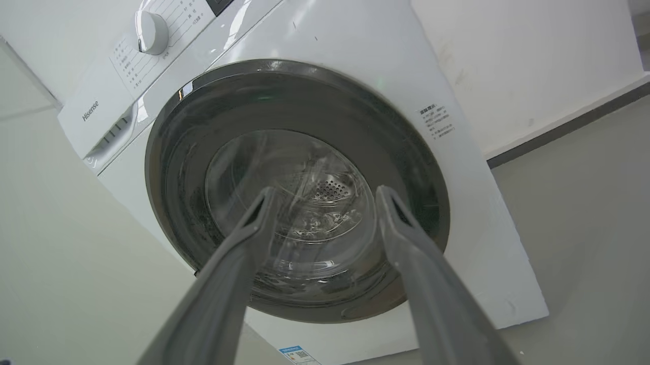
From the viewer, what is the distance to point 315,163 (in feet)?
1.447

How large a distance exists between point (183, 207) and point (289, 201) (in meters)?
0.190

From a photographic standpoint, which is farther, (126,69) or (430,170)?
(126,69)

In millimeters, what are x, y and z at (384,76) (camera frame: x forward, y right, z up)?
(323, 81, 133)

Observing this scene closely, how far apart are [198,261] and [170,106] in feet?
0.976

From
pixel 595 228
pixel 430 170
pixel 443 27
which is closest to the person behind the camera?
pixel 430 170

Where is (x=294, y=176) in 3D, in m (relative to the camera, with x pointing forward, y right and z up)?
(0.464, -0.051, 0.006)

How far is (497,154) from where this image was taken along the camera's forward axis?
935mm

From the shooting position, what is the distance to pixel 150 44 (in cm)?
38.3

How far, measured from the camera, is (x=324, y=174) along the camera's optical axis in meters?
0.451

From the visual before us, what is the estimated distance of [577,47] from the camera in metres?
0.743

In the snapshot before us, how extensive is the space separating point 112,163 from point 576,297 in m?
0.955

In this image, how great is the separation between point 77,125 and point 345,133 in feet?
1.700

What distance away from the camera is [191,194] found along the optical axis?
44.1 cm

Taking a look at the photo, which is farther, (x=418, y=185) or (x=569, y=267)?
(x=569, y=267)

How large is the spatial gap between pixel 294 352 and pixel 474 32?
1.092 meters

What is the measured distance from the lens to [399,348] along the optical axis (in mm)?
579

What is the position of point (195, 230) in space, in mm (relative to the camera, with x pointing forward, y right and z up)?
(472, -239, -98)

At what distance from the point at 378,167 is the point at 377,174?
0.012m

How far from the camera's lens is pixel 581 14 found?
0.703m

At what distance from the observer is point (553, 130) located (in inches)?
33.82

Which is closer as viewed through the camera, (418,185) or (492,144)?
(418,185)

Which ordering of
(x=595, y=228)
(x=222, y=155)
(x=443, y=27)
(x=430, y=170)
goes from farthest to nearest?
1. (x=443, y=27)
2. (x=595, y=228)
3. (x=222, y=155)
4. (x=430, y=170)
